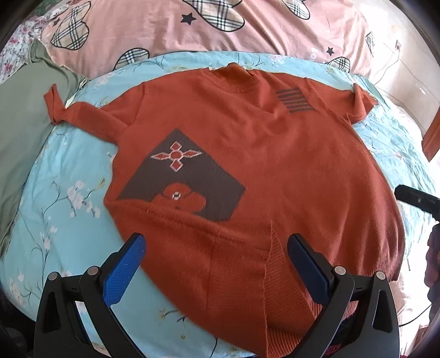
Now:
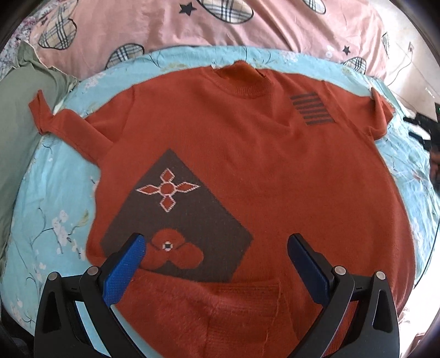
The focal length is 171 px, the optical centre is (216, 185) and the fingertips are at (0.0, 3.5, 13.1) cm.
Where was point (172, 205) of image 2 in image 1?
[180, 166]
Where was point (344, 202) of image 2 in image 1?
[324, 168]
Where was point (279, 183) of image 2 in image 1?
[266, 152]
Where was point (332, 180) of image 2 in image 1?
[312, 152]
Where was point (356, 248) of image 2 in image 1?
[338, 201]
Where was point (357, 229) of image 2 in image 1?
[337, 188]
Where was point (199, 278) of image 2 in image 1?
[203, 216]
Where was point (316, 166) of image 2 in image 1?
[297, 141]
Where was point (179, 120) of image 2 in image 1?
[183, 109]
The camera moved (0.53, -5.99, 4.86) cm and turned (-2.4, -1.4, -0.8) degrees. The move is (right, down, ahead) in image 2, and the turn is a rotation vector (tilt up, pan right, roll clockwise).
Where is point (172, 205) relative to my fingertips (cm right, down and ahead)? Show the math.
Same point in image 1: (180, 166)
Lens distortion: small
Without the rotation = (180, 166) rotated by (2.4, 1.4, 0.8) degrees = (184, 158)
Shift in y = 158 - 205 = -47 px
Pixels from centre = 158 - 185 = -27 px
Depth = (focal length * move down - pixels from centre * move ahead) / shift = (171 * (-5.99) - (-27) * 4.86) / (-47) = (-1024.29 - (-131.22)) / (-47) = -893.07 / (-47) = 19.0 cm
Right of the camera: about -5.1 cm
Down from the camera: about 2.3 cm
From the fingertips = (right, down, depth) - fingertips = (-5.1, 2.3, 19.0) - (0.0, 3.5, 13.1) = (-5.1, -1.2, 5.9) cm
Would the fingertips close on that exact spot? no
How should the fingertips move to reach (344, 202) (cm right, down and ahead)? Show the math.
Same point in image 1: (324, 168)
Lens distortion: too large to triangulate
Estimated depth: about 18.3 cm
Right of the camera: about 17.4 cm
Down from the camera: about 2.3 cm
From the fingertips = (right, down, depth) - fingertips = (17.4, 2.3, 18.3) - (0.0, 3.5, 13.1) = (17.4, -1.2, 5.2) cm
Would the fingertips close on that exact spot? no
